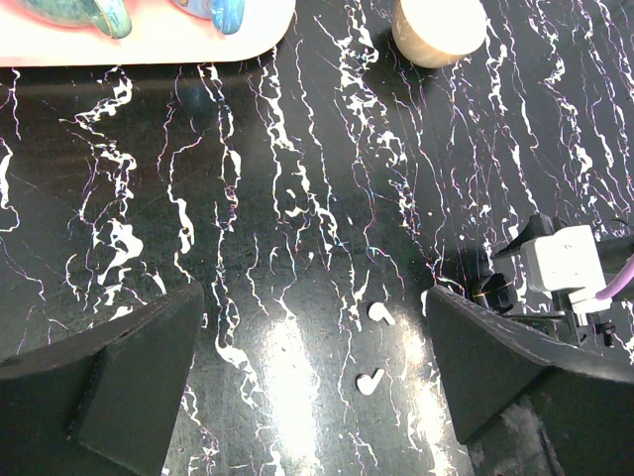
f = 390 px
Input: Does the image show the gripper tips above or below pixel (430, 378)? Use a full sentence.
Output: In the image, the gripper tips are above pixel (430, 378).
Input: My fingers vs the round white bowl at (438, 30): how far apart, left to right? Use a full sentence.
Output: Seen from the wrist camera, the round white bowl at (438, 30) is offset from the fingertips by 0.135 m to the right.
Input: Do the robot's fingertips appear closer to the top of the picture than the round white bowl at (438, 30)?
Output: No.
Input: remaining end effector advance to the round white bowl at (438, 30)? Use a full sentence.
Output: Looking down the gripper's axis, the fingertips are behind the round white bowl at (438, 30) by 0.382 m.
